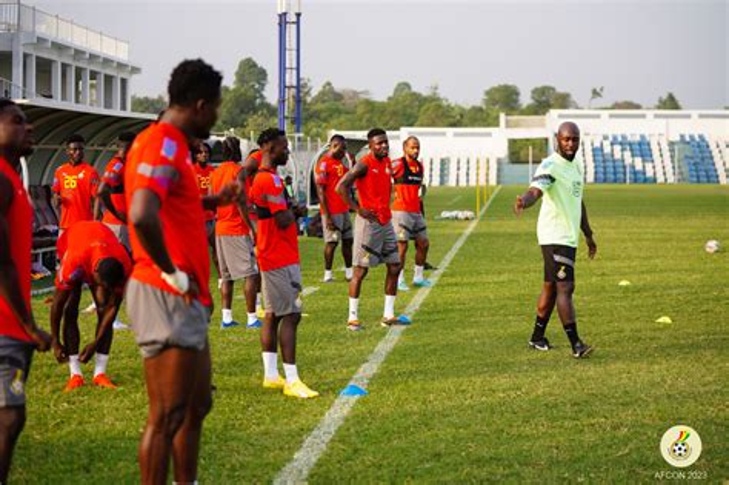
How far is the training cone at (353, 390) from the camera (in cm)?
848.4
